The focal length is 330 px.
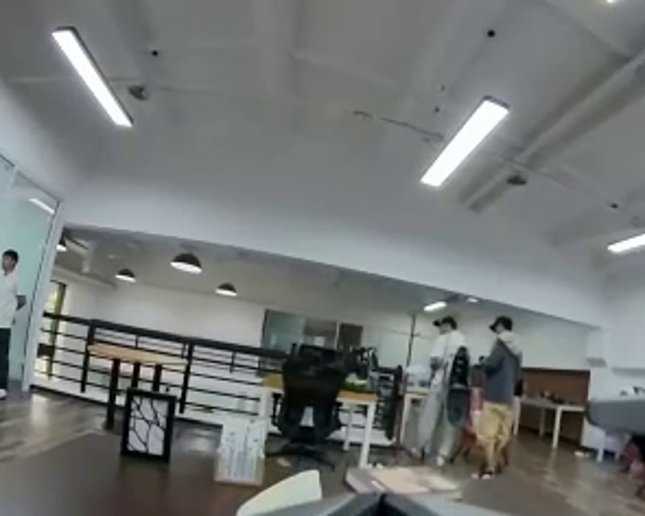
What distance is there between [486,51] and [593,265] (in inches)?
160.01

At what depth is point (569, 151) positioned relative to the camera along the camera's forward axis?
280.8 cm

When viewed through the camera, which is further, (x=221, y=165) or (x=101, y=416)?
(x=221, y=165)

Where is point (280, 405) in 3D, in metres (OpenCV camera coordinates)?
(-0.365, 1.192, 2.523)

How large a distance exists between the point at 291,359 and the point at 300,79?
9.133 ft

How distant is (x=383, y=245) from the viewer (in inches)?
161.08

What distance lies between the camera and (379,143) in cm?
401.8

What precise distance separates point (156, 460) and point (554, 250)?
5471 millimetres

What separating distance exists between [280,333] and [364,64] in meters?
3.848

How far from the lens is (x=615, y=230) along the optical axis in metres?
3.627

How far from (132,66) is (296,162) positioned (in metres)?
2.171

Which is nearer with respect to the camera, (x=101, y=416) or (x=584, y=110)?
(x=584, y=110)

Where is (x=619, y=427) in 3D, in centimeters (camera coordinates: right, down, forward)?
(21.1, 11.2, 15.7)

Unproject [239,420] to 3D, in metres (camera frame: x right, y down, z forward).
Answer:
(-0.185, 0.337, 0.639)

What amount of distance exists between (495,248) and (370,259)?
1838mm

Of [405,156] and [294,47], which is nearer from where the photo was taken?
[294,47]

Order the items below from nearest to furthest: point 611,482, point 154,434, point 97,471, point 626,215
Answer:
point 97,471
point 154,434
point 611,482
point 626,215

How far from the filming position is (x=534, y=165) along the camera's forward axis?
323.5 centimetres

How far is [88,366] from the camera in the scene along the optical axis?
350.3 cm

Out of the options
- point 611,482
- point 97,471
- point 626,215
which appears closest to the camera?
point 97,471

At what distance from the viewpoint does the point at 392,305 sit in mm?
5281

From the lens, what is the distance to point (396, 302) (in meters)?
5.271

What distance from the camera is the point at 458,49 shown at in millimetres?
2480
